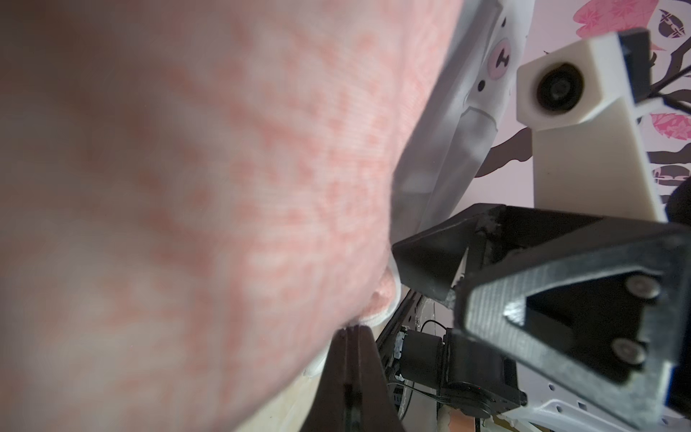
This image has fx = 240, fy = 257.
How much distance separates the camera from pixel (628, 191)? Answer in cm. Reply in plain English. The estimated depth of pixel (628, 191) from the camera is 10.8 cm.
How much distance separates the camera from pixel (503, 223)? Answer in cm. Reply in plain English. The estimated depth of pixel (503, 223) from the camera is 14.6 cm.
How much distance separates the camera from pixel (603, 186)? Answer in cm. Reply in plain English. The estimated depth of pixel (603, 186) from the camera is 11.5 cm.
